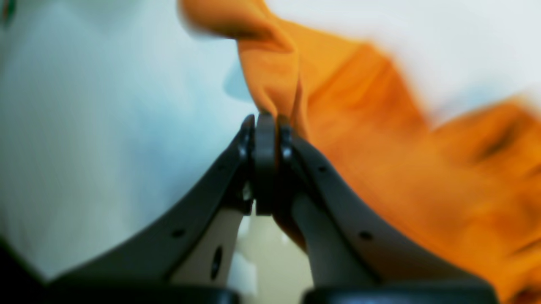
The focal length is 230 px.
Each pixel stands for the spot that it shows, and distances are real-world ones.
The point at (x=66, y=64) and the point at (x=464, y=30) are 16.6 in apart.
Of the point at (x=434, y=267) and the point at (x=464, y=30), the more distant from the viewpoint is the point at (x=464, y=30).
Judging by eye, the point at (x=157, y=63) is 10.0 in from the camera.
From the camera's viewpoint, the closer of the point at (x=392, y=164) and the point at (x=132, y=20) is the point at (x=392, y=164).
Between the point at (x=380, y=90) and the point at (x=66, y=64), the one more in the foreground is the point at (x=380, y=90).
Taking depth into account, the point at (x=132, y=20) and the point at (x=380, y=90) are 11.0 in apart.
